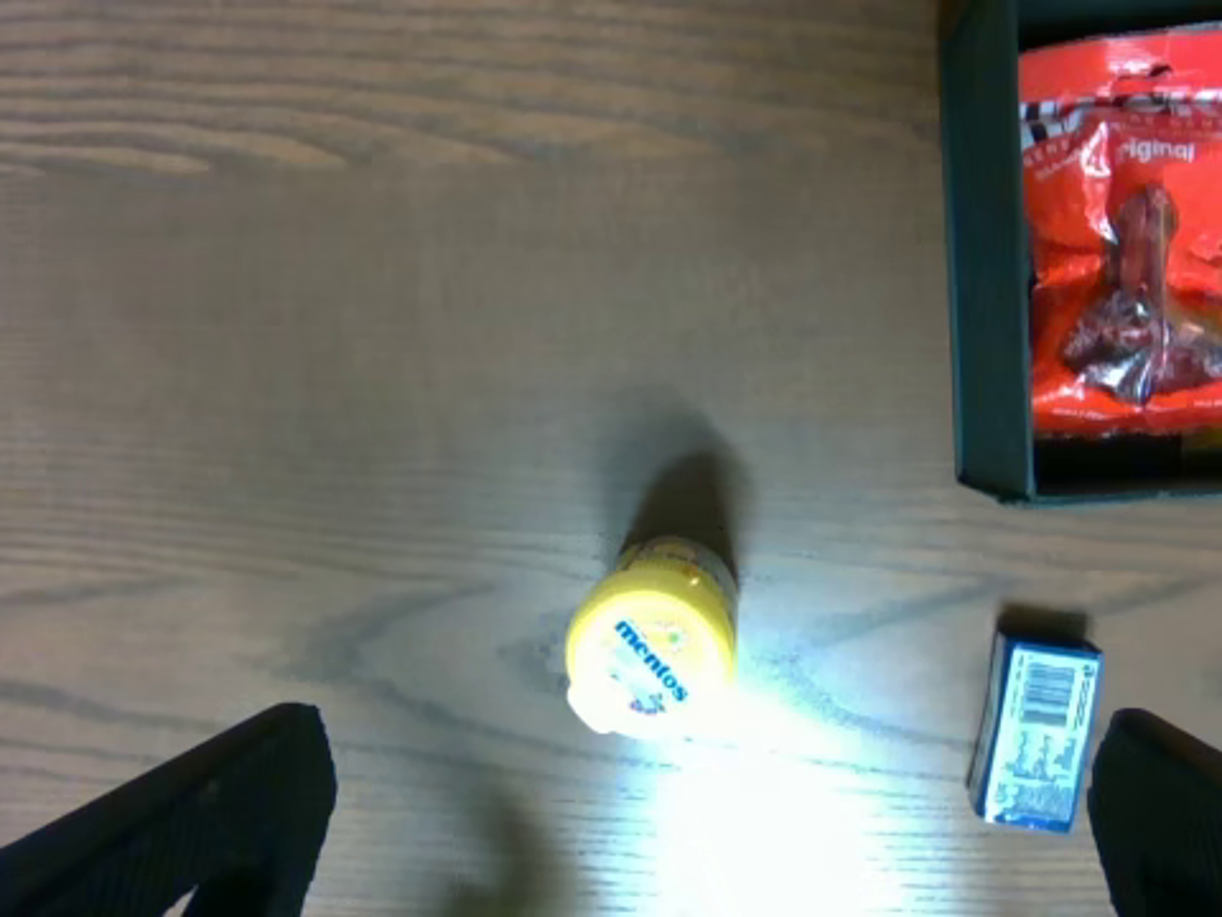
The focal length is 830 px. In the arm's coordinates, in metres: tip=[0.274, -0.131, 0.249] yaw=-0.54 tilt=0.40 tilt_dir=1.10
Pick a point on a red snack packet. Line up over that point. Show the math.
Red snack packet: at (1164, 113)
Where the gripper would land: (718, 506)
Error right in the image ≈ 0.154 m
Error up in the image ≈ 0.146 m
Image right, in the arm's axes = (cos(yaw), sin(yaw)) = (cos(-0.54), sin(-0.54)) = (0.858, -0.514)
Image up, in the arm's axes = (-sin(yaw), cos(yaw)) = (0.514, 0.858)
Move = error right × image right + error up × image up = 0.154 × (0.858, -0.514) + 0.146 × (0.514, 0.858) = (0.207, 0.046) m
Goal = tip + move = (0.274, -0.131) + (0.207, 0.046) = (0.481, -0.085) m
Distance to move = √(0.207² + 0.046²) = 0.212 m
Already lined up (within 0.02 m)? 0.212 ≥ 0.02, so no
